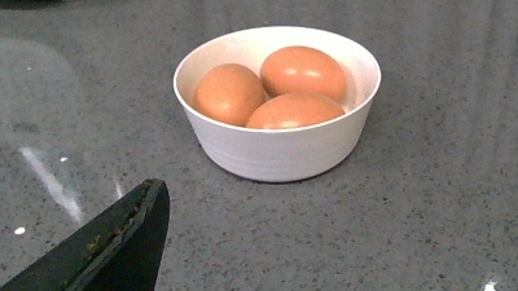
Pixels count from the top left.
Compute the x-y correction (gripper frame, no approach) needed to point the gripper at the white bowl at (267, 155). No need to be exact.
Go 4 centimetres to the left and 9 centimetres down.
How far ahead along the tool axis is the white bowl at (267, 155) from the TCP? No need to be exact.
Estimated 13 centimetres.
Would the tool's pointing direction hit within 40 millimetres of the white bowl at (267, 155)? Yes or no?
no
